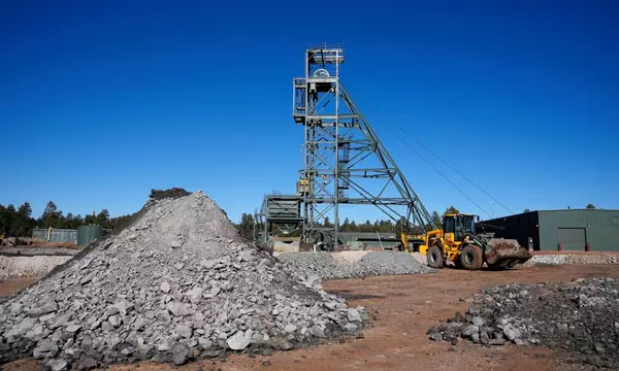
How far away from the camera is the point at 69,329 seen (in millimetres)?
7344

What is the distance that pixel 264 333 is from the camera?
7.87 metres

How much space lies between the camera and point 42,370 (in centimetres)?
652

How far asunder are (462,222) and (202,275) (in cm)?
1869

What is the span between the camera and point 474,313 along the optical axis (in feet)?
31.4

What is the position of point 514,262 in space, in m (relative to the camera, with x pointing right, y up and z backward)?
(10.51, -3.94, -22.61)

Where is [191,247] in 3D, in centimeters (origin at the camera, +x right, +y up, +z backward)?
(-269, -142, -1002)

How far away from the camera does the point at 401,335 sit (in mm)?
8930

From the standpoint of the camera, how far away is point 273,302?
8.73 metres

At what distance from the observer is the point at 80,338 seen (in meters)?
7.27

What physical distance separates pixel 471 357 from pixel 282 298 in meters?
3.68

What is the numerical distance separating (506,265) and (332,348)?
18.0 meters

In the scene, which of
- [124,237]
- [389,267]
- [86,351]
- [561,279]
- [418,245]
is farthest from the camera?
[418,245]

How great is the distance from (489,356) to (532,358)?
66 centimetres

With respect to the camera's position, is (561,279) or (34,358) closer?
(34,358)

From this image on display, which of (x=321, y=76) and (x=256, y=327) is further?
(x=321, y=76)

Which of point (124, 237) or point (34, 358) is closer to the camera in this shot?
point (34, 358)

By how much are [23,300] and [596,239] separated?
43514 mm

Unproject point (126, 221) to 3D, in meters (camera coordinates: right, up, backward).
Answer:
(-5.28, -1.03, -12.71)

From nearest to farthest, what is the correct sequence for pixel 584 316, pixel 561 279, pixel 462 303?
pixel 584 316
pixel 462 303
pixel 561 279

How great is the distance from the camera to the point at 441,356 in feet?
24.3

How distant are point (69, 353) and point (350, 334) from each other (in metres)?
4.94

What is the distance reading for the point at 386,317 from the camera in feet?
35.0
